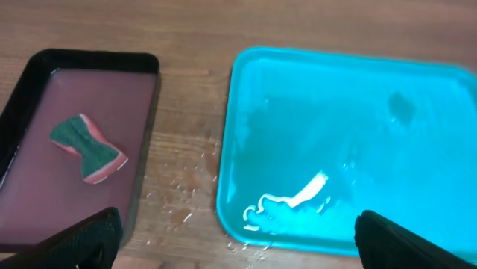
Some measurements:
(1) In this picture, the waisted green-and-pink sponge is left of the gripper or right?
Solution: With the gripper as reference, the waisted green-and-pink sponge sits to the left.
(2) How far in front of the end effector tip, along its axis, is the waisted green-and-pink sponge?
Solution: The fingertips would draw level with the waisted green-and-pink sponge after a forward move of 7.5 inches.
